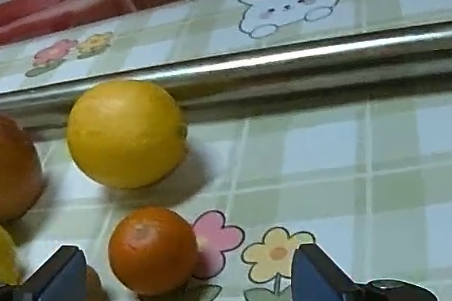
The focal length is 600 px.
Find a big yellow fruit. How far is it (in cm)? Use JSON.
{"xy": [124, 131], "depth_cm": 28.0}
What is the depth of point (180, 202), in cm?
28.9
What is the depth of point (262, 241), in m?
0.250
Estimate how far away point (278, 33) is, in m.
0.381
